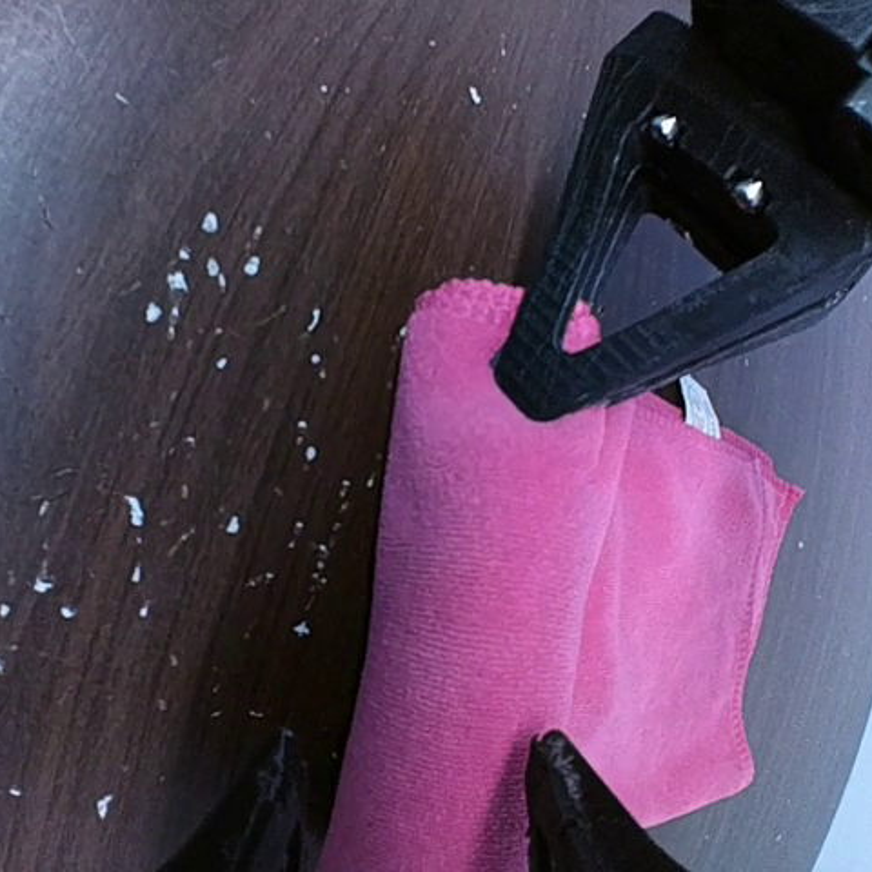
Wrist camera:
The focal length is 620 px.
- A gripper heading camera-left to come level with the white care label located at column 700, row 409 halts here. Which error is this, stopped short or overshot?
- overshot
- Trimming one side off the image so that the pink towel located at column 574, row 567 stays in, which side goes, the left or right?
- left
